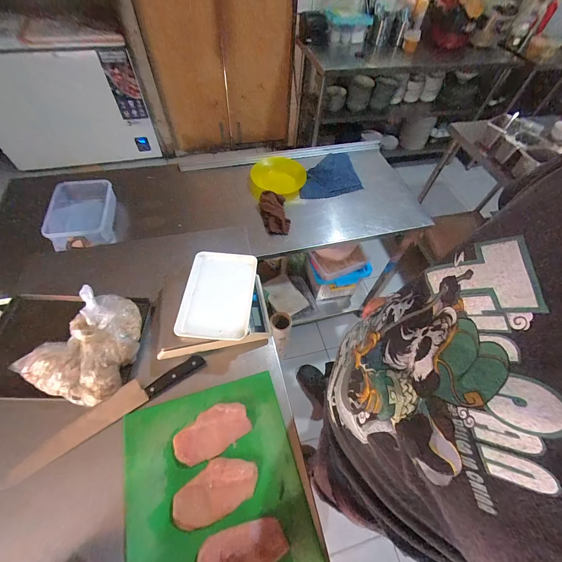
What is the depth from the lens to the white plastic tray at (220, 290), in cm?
63.1
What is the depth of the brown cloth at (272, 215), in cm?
98.3
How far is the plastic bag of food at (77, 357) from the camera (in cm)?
55.5
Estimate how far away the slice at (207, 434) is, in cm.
52.8
